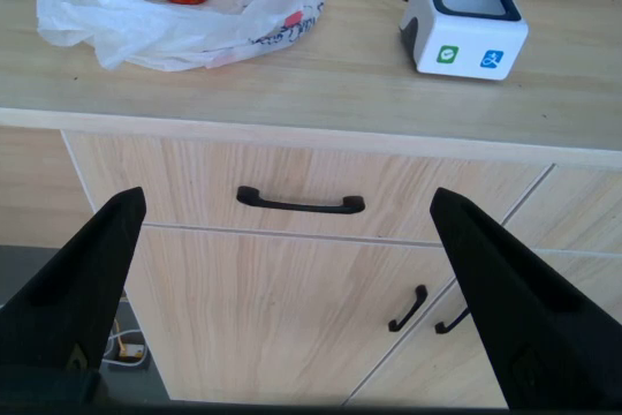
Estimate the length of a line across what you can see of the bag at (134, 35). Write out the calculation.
Physical span ≈ 26.0 cm
Opposite edges: (40, 35), (302, 35)
Span in pixels = 302 − 40 = 262 px
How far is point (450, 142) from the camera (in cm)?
34.2
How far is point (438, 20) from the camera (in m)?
0.376
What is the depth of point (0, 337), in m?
0.071
